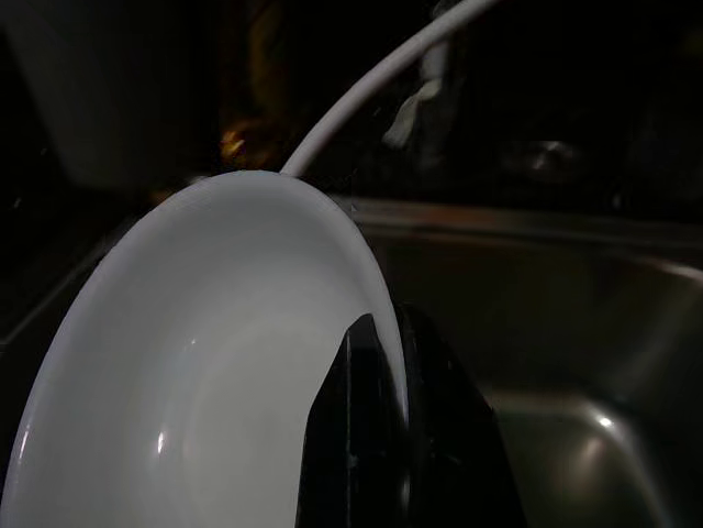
Q1. How far are the spot at x=280, y=295 and the spot at x=170, y=356 from each other?
a) 0.6 inches
b) 0.8 inches
c) 1.3 inches
d) 2.0 inches
A1. d) 2.0 inches

Q2. Between the spot at x=170, y=356 and the spot at x=19, y=305, which is nearer the lens?
a) the spot at x=170, y=356
b) the spot at x=19, y=305
A2. a) the spot at x=170, y=356

Q3. How far do you reckon the spot at x=129, y=441 is from the spot at x=419, y=172?
a) 11.7 inches
b) 17.8 inches
A3. a) 11.7 inches

Q4. If I'm looking through this camera, how far away is the spot at x=250, y=301?
a) 11.9 inches
b) 5.9 inches
c) 2.9 inches
A4. b) 5.9 inches

